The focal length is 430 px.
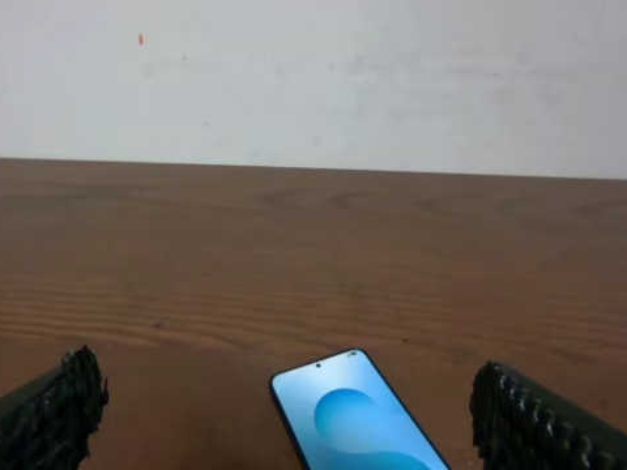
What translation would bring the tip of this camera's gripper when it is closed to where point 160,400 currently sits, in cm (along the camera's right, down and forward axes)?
(-9.5, 7.6, 18.0)

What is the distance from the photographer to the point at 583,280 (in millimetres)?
424

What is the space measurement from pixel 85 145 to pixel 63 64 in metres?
0.110

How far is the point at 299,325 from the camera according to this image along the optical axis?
0.344 metres

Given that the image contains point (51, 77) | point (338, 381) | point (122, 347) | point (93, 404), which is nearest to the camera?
point (93, 404)

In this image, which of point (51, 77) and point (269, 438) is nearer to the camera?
point (269, 438)

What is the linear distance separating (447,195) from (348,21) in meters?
0.252

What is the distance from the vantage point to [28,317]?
32.8 centimetres

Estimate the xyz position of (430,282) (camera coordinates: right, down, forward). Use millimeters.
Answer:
(108, 45, 403)

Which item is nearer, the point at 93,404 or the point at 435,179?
the point at 93,404

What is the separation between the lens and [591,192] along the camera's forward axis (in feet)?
1.967

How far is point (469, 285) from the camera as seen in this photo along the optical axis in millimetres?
403

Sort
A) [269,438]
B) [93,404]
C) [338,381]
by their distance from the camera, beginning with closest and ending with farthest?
[93,404], [269,438], [338,381]

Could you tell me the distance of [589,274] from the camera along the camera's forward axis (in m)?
0.431

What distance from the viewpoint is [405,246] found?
17.90 inches

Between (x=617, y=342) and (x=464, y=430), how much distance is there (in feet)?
0.561

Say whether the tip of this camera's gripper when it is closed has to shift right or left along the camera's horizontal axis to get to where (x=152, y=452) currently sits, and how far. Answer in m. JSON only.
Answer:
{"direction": "left", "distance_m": 0.089}

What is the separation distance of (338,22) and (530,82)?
26.4 cm

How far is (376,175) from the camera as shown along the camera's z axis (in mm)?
609

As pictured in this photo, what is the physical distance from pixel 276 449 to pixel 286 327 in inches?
4.11

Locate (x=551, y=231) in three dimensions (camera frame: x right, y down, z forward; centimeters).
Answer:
(27.2, -0.4, 50.1)

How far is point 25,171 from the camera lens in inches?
22.12

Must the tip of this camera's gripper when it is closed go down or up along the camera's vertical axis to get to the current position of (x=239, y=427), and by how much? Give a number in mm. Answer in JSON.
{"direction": "down", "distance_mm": 87}

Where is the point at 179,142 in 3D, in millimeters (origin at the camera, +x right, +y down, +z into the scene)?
(-191, -131, 595)

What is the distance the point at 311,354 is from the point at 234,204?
0.251m

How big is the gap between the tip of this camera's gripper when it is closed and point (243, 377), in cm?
21.5
